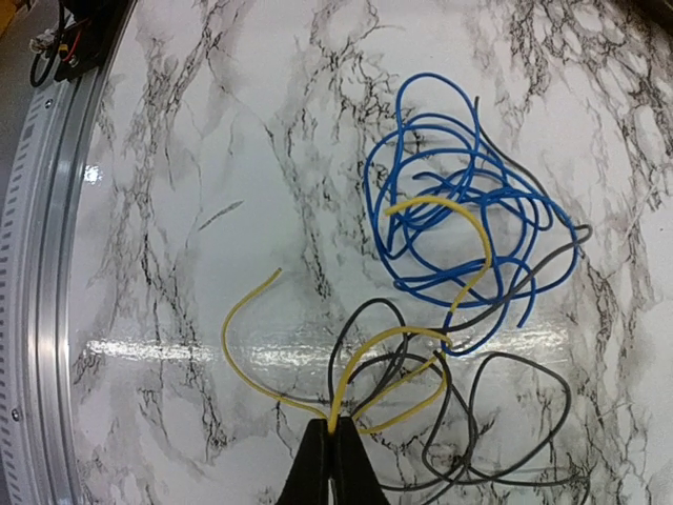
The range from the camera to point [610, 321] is 13.4 cm.
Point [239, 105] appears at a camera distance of 19.9 cm.
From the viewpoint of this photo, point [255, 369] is 16.5 cm away.
